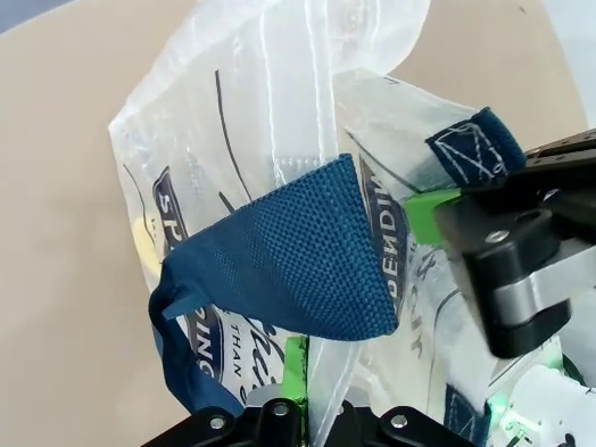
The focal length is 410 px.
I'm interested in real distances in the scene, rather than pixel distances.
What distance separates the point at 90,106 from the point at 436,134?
31.0cm

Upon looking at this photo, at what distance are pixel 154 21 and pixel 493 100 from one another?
0.404 meters

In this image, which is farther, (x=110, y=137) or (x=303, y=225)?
(x=110, y=137)

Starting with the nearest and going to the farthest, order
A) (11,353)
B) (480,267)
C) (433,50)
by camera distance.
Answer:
(480,267) < (11,353) < (433,50)

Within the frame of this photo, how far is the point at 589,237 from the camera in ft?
0.252

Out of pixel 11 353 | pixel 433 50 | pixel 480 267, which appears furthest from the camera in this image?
pixel 433 50

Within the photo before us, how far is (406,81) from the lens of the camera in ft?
1.397

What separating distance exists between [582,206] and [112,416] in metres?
0.405

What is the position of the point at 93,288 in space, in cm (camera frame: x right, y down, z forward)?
(-18.3, 5.6, 33.6)

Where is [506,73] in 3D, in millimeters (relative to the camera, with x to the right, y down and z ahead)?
(274, -203, 476)

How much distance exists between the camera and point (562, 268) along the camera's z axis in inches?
3.02

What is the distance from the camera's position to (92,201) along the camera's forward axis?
33.4 cm

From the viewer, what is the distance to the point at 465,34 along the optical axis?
0.452 meters

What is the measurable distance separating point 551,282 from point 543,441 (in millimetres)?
636

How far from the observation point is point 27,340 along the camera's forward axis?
1.032 ft

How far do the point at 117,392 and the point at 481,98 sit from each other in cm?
52.2

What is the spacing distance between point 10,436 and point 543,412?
71.2 cm

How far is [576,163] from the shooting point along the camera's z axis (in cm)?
9.0

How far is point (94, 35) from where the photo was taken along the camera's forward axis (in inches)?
12.79

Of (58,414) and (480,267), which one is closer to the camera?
(480,267)

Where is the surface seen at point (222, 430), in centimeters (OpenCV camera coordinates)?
(-1.9, 5.0, 9.1)

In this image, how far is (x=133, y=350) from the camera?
34.8 centimetres

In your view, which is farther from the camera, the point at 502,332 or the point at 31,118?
the point at 31,118
